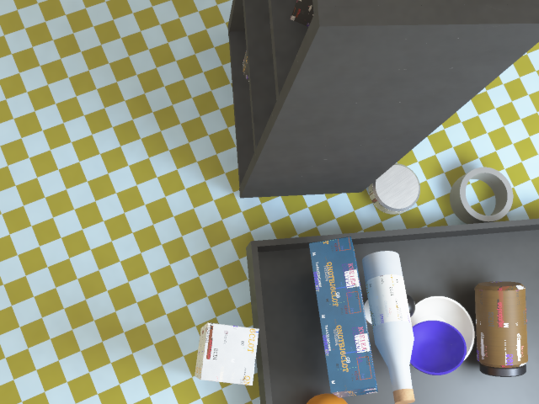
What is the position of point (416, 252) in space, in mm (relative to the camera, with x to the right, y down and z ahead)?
(255, 88, 1297)

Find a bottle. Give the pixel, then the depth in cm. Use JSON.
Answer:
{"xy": [391, 319], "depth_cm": 113.6}

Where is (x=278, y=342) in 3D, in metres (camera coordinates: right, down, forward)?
(0.015, 0.232, 1.233)

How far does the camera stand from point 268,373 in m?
1.150

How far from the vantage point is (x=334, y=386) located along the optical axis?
102.5cm

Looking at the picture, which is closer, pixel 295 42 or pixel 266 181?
pixel 295 42

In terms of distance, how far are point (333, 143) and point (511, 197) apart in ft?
1.525

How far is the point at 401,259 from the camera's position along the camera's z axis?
129.1cm

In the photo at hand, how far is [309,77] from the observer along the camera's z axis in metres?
0.732

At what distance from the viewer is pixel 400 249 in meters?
1.294

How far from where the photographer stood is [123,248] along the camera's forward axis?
4.046 feet

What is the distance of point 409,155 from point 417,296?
0.252 meters

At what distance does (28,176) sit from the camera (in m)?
1.236

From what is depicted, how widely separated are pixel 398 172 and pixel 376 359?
321 millimetres

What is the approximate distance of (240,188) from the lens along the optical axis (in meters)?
1.261

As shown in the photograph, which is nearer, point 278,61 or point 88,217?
point 278,61

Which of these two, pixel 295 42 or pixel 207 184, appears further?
pixel 207 184

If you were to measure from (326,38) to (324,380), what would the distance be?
733 mm
